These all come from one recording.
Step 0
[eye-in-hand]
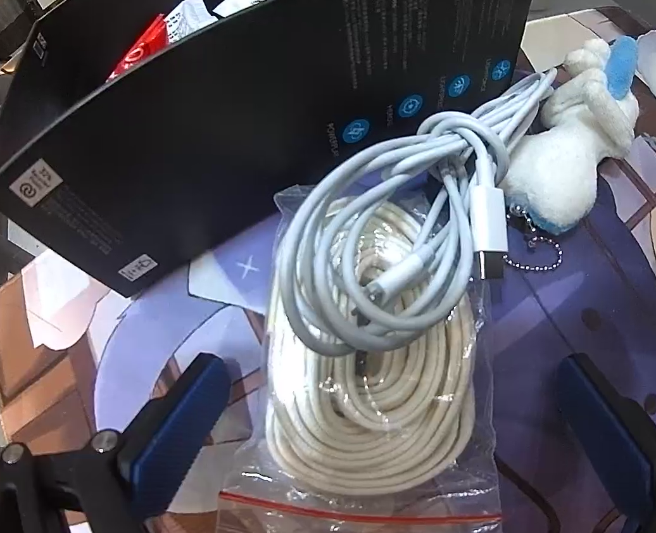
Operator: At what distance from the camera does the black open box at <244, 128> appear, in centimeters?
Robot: Approximately 9.8 centimeters.
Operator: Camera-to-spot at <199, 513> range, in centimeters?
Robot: Approximately 10.5 centimeters.
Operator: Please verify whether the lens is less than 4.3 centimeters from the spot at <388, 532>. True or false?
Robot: False.
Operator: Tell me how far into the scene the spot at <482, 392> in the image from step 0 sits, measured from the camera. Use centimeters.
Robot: Approximately 9.9 centimeters.
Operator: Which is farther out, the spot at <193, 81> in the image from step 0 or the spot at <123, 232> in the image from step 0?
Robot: The spot at <123, 232> in the image from step 0.
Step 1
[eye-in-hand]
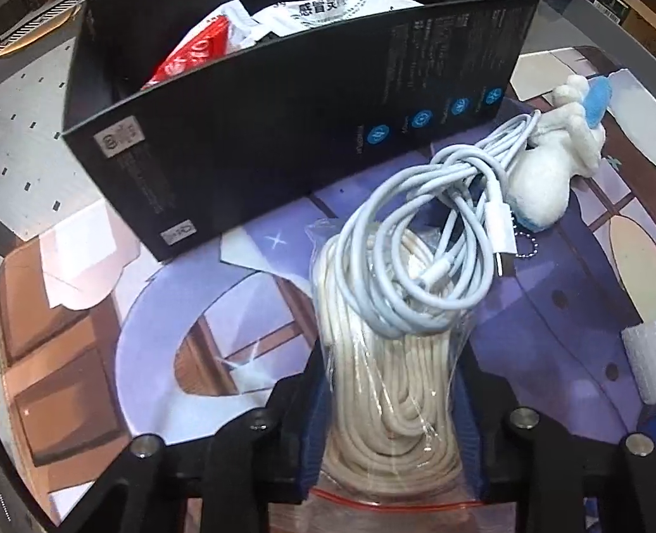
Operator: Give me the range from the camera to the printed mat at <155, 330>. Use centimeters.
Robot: Approximately 13.9 centimeters.
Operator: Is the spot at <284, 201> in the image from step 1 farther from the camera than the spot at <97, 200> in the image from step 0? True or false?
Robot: True.
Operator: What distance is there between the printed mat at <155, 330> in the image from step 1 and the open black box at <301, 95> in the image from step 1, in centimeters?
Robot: Approximately 10.1 centimeters.
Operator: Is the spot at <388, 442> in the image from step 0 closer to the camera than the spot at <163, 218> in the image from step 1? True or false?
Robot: True.
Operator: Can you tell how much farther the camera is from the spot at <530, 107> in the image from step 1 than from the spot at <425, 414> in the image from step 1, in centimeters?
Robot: Approximately 8.8 centimeters.
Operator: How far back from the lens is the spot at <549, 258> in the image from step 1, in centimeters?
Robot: Approximately 14.7 centimeters.
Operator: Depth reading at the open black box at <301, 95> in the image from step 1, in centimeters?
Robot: Approximately 11.2 centimeters.
